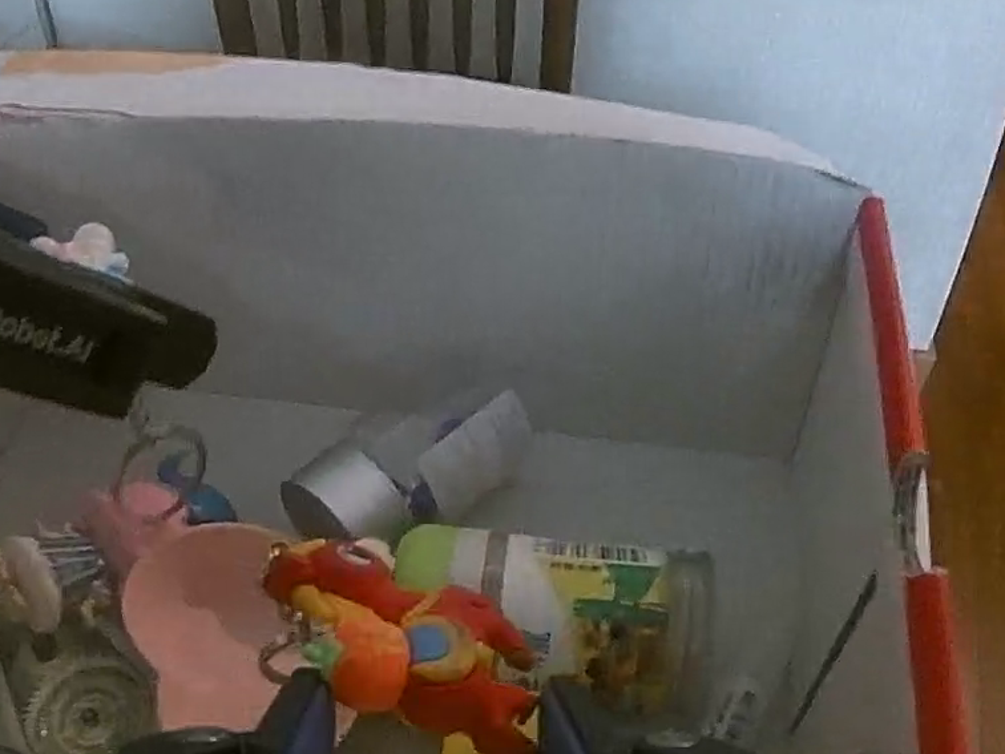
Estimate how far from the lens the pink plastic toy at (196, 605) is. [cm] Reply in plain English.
Maybe 26.1 cm.
